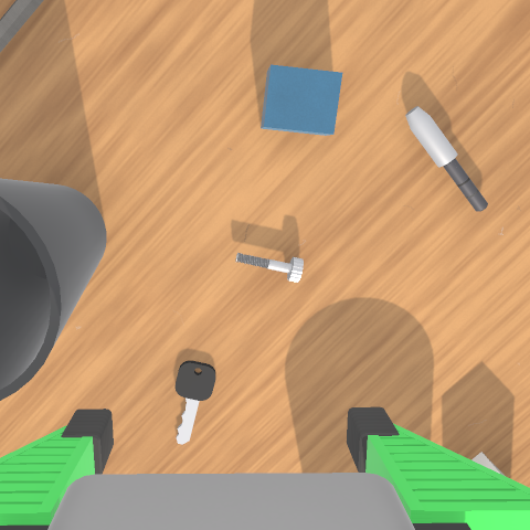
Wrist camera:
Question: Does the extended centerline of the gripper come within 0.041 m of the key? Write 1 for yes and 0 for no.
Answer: 0

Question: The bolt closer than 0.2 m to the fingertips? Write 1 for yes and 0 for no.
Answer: 1

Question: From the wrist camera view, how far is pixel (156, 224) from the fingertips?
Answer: Approx. 0.133 m.

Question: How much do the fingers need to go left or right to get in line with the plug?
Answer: 0.100 m to the right.

